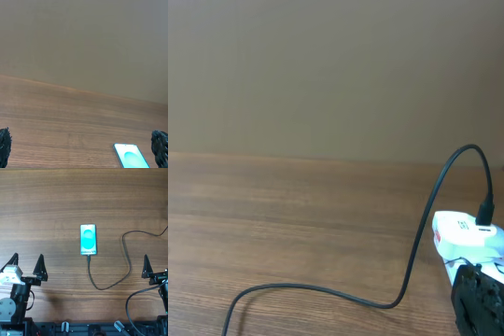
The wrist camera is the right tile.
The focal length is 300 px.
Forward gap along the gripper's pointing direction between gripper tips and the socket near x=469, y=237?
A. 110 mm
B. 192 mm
B
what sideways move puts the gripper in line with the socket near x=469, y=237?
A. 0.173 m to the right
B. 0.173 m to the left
A
